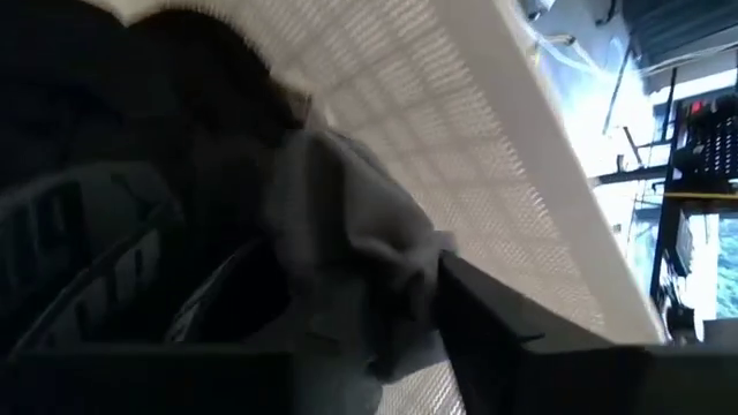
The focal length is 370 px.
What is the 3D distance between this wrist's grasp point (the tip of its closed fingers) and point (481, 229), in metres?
0.146

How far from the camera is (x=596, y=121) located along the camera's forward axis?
3029mm

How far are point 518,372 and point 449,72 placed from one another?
0.459ft

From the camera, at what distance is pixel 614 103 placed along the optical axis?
3.271 meters

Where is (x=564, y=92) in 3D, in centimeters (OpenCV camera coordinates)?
(146.2, -83.3, 275.7)

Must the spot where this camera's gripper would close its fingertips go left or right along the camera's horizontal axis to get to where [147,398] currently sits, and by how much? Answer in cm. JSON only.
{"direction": "left", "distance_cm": 3.1}

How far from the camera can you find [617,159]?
3.141m

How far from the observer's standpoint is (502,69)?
0.156 metres

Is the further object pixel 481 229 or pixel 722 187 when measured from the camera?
pixel 722 187

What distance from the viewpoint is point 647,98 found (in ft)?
11.843

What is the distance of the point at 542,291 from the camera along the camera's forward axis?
248mm

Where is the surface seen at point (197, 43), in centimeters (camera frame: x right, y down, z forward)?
(-8.8, -8.4, 19.3)

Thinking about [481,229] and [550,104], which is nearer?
[550,104]

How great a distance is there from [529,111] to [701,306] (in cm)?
192.1

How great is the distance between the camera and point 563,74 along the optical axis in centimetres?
278.8

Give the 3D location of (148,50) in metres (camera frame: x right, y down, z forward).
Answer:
(-0.102, -0.072, 0.172)

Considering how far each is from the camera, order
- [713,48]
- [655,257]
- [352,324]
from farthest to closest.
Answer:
[713,48] → [655,257] → [352,324]

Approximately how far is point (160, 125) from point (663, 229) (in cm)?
182.7

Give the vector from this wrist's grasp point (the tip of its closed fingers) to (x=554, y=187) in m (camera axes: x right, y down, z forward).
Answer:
(0.082, -0.027, 0.076)

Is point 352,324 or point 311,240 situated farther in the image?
point 311,240

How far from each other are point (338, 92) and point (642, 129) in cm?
427.7

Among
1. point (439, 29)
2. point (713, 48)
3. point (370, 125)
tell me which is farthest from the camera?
point (713, 48)

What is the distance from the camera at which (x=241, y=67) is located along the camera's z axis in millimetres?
211

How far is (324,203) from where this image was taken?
10.1 centimetres

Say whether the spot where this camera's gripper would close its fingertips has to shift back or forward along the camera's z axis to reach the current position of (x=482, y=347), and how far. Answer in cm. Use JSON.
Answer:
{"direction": "back", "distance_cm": 3.5}

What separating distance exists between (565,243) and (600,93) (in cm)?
360.6

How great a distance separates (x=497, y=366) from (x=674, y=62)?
460.4 cm
